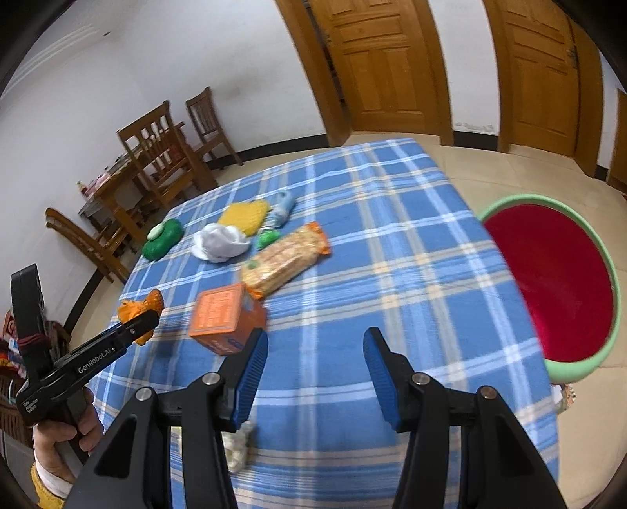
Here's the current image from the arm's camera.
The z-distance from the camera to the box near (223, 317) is 0.173 metres.
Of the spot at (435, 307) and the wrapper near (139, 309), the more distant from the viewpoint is the wrapper near (139, 309).
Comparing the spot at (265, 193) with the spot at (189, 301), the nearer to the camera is the spot at (189, 301).
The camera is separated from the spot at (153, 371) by 0.214 metres.
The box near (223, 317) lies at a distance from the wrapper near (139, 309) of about 0.123 metres.
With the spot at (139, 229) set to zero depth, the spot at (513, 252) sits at -0.960 metres.
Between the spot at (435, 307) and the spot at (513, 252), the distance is 0.255 metres.
